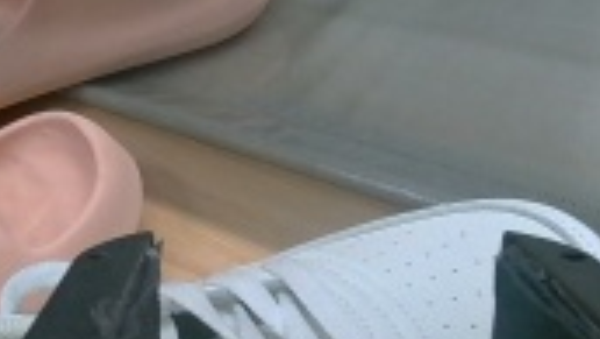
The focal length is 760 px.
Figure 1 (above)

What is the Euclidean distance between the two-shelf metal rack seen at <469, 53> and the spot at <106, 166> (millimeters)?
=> 197
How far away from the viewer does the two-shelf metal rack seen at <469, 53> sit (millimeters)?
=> 389
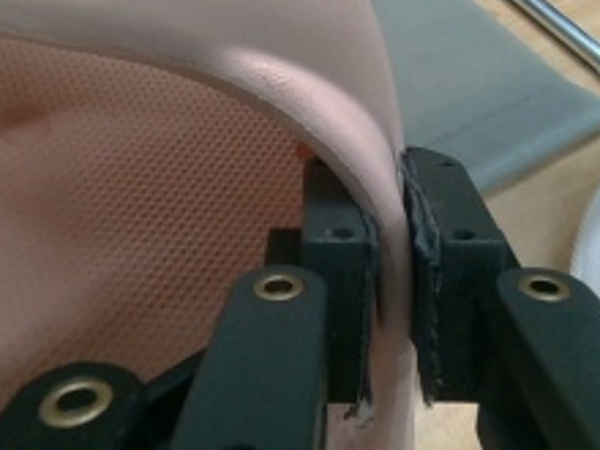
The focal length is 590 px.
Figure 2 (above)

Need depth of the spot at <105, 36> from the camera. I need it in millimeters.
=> 76
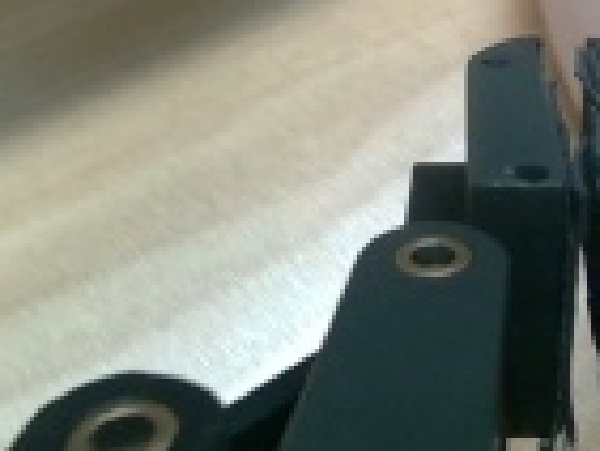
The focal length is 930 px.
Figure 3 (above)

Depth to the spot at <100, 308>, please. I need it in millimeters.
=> 147
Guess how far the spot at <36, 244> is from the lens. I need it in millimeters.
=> 152
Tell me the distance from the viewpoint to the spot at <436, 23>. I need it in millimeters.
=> 168
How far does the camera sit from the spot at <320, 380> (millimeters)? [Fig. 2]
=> 61
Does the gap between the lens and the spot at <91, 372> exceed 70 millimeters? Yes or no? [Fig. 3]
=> Yes
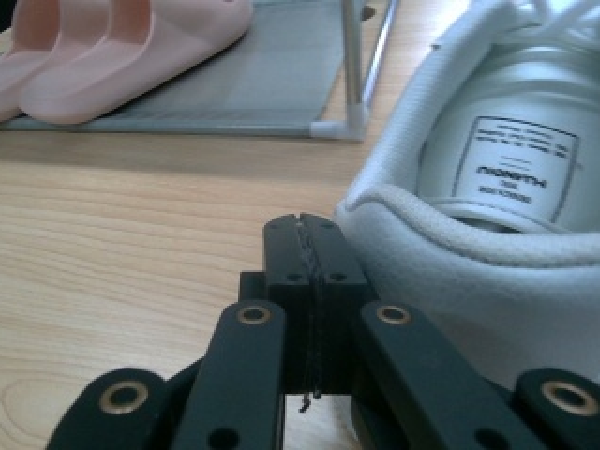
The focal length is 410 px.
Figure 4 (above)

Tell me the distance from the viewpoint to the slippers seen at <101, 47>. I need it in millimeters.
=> 365
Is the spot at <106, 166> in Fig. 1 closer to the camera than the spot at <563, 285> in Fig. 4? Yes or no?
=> No
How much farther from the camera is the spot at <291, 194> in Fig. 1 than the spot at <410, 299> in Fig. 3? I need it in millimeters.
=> 250
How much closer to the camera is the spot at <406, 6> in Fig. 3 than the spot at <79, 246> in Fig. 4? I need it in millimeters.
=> 69
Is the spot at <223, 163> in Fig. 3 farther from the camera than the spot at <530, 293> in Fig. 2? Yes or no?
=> Yes
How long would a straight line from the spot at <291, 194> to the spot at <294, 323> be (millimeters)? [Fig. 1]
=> 154
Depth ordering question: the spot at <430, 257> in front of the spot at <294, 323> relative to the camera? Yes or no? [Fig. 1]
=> No
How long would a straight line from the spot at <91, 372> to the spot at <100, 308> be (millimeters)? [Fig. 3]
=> 10
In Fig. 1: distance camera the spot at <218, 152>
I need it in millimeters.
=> 349
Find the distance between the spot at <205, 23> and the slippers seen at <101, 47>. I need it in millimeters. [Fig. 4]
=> 100
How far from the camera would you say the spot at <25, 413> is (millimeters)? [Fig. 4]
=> 170
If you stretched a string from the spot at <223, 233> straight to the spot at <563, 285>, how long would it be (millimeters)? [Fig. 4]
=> 177
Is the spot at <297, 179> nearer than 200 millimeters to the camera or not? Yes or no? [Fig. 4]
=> No
